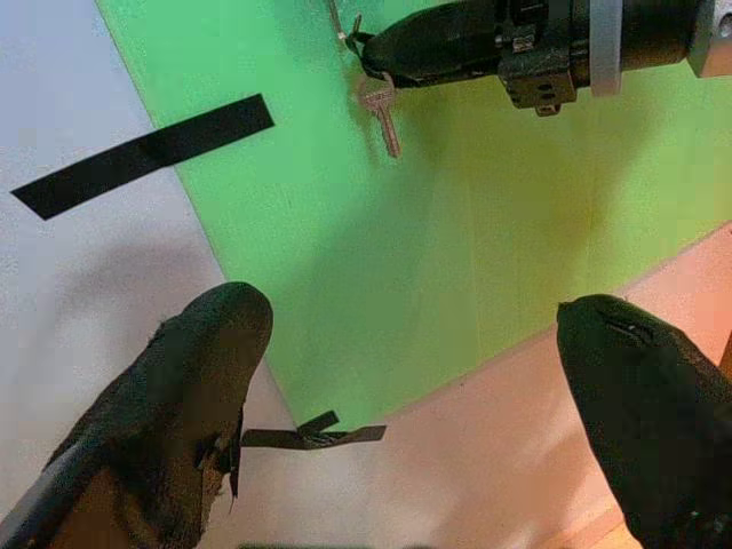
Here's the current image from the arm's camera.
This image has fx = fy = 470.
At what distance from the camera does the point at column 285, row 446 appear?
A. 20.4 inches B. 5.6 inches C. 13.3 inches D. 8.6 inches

C. 13.3 inches

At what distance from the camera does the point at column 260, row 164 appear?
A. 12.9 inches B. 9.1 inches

B. 9.1 inches

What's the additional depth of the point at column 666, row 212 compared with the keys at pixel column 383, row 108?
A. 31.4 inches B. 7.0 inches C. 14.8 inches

B. 7.0 inches

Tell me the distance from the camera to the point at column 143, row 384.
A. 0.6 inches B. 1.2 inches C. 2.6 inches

C. 2.6 inches

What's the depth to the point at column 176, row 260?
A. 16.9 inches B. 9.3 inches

B. 9.3 inches

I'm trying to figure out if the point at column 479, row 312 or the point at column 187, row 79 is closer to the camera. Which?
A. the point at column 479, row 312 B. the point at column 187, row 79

B. the point at column 187, row 79

